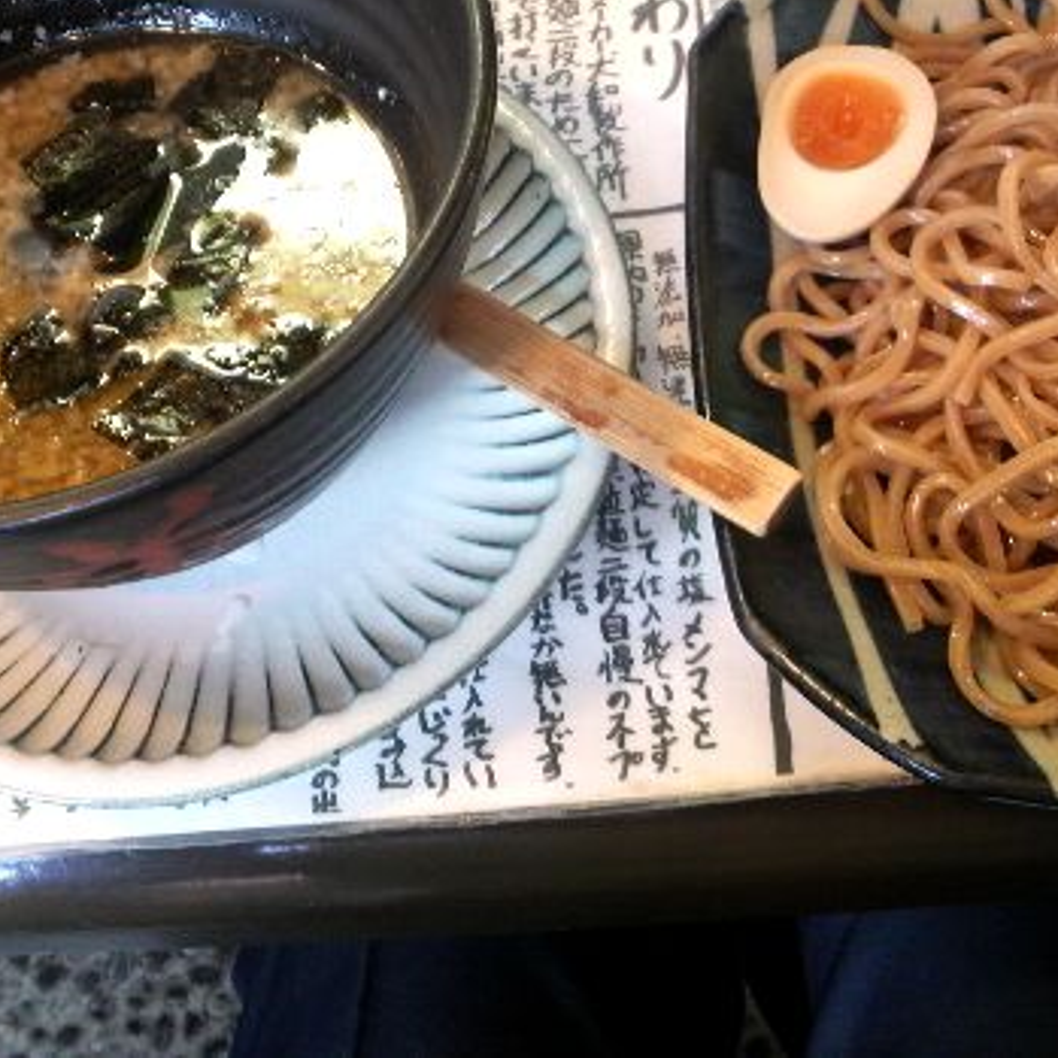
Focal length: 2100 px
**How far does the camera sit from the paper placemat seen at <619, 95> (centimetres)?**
~55.0 cm

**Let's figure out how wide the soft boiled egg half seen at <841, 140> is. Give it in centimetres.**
~4.2 cm

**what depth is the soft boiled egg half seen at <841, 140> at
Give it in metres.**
~0.510 m

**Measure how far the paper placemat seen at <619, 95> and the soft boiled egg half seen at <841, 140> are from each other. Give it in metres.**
~0.069 m

